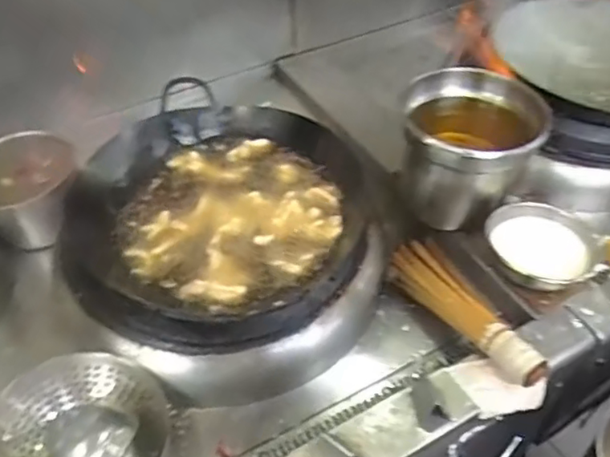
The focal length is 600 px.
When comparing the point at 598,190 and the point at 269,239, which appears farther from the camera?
the point at 598,190

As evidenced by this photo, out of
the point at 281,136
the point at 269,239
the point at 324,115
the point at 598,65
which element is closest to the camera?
the point at 269,239

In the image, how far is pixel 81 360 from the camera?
2.768 ft

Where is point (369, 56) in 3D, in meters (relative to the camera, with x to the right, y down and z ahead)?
(0.155, -0.412, 1.430)

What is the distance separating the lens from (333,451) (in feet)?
2.48

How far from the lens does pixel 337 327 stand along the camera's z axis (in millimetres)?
950

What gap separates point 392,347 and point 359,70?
729 mm

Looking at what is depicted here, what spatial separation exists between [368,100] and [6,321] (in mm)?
834

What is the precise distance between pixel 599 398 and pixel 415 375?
576mm

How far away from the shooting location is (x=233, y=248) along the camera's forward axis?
34.06 inches

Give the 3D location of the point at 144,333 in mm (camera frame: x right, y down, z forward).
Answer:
(-230, 151, 853)

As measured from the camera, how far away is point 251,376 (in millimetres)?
878

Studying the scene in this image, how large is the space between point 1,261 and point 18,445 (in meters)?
0.38

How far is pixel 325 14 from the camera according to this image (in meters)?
1.66

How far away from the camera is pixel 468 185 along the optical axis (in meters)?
0.97

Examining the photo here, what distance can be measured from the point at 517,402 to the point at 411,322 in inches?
8.21

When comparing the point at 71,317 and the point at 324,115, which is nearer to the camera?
the point at 71,317

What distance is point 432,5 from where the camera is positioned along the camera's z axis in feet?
5.29

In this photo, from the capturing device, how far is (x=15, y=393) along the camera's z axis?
0.81 m

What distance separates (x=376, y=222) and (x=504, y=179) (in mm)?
231

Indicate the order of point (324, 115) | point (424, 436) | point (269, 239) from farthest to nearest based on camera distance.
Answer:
point (324, 115) → point (269, 239) → point (424, 436)

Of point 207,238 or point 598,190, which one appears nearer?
point 207,238

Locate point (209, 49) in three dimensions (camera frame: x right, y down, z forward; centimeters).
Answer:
(-21.9, -40.9, 136.2)
